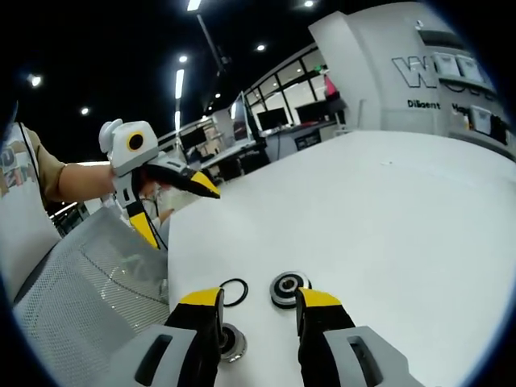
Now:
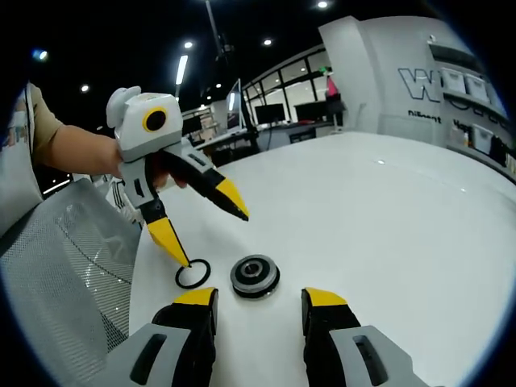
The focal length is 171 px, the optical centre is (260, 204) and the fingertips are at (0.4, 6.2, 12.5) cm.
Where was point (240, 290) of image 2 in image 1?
[281, 303]
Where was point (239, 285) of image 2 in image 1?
[278, 299]
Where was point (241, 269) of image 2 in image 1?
[279, 285]
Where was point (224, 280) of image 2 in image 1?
[263, 295]
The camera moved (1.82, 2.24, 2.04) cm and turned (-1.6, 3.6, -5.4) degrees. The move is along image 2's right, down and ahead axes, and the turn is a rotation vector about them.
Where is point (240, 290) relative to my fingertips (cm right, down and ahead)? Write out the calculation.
Same point in image 1: (281, 303)
Lens distortion: too large to triangulate
Depth ≈ 13.2 cm
Right of the camera ≈ -1.7 cm
Down from the camera ≈ 7.4 cm
From the fingertips = (right, down, depth) - fingertips = (-1.7, 7.4, 13.2) - (0.4, 6.2, 12.5) = (-2.1, 1.2, 0.7) cm
Is that point where the fingertips would close? maybe
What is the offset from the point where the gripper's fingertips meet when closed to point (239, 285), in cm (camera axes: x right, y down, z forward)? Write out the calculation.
Same point in image 1: (278, 299)
Lens distortion: too large to triangulate
Depth ≈ 13.2 cm
Right of the camera ≈ -1.8 cm
Down from the camera ≈ 6.9 cm
From the fingertips = (right, down, depth) - fingertips = (-1.8, 6.9, 13.2) - (0.4, 6.2, 12.5) = (-2.2, 0.7, 0.7) cm
Is that point where the fingertips would close? maybe
